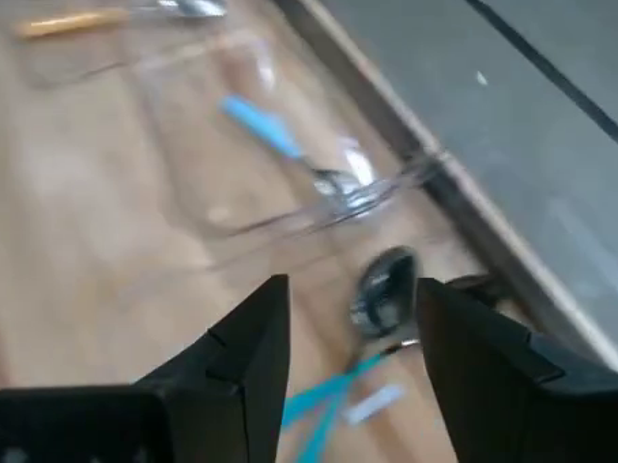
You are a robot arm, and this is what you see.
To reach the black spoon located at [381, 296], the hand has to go right.
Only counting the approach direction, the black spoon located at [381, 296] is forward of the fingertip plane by 179 millimeters.
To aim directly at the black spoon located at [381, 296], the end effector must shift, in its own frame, down.
